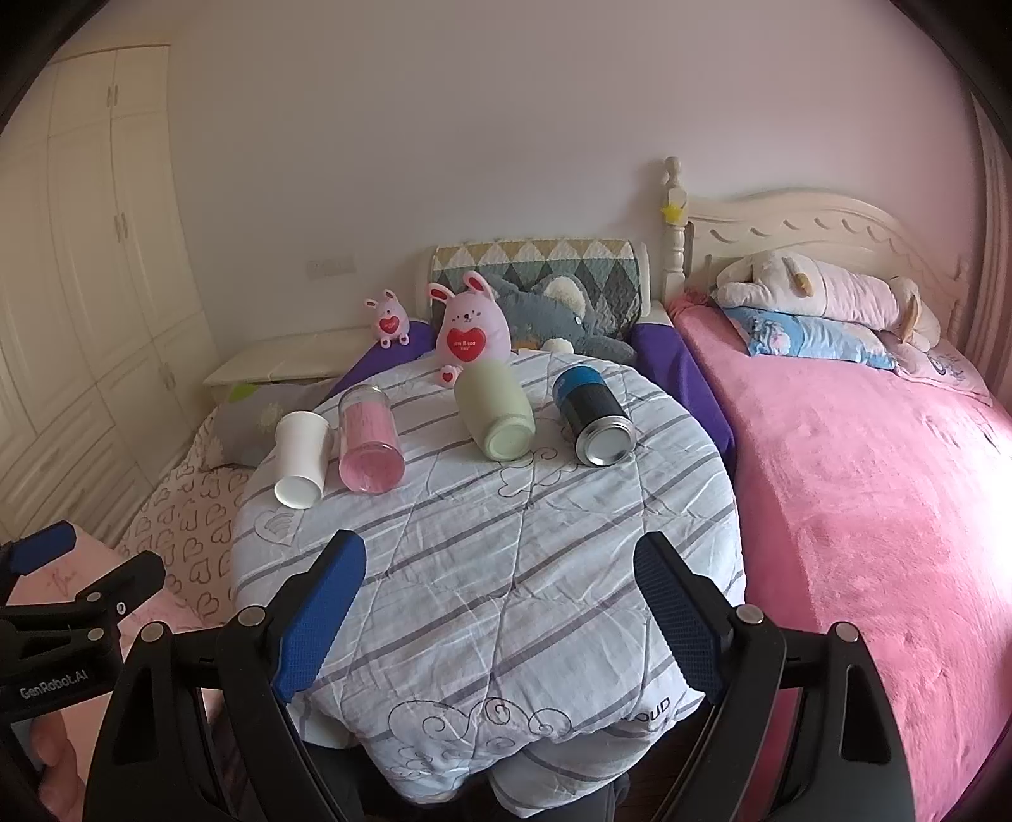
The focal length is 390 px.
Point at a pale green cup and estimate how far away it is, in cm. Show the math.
Pixel: (497, 415)
Opposite edges: (465, 424), (525, 394)
Span in pixels = sqrt((525 - 465)^2 + (424 - 394)^2) = 67 px
Actual span ≈ 7.2 cm
Depth = focal length * actual span / span in pixels = 390 * 7.2 / 67 = 41.9 cm
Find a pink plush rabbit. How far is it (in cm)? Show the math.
Pixel: (475, 332)
Opposite edges: (440, 331), (506, 322)
Span in pixels = sqrt((506 - 440)^2 + (331 - 322)^2) = 67 px
Actual span ≈ 9.9 cm
Depth = focal length * actual span / span in pixels = 390 * 9.9 / 67 = 57.6 cm
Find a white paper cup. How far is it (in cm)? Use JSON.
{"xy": [303, 437], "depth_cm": 39.0}
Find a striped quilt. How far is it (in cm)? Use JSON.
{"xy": [500, 643], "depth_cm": 25.1}
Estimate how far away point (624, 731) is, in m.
0.222
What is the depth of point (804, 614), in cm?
36.5
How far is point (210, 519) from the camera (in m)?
0.970
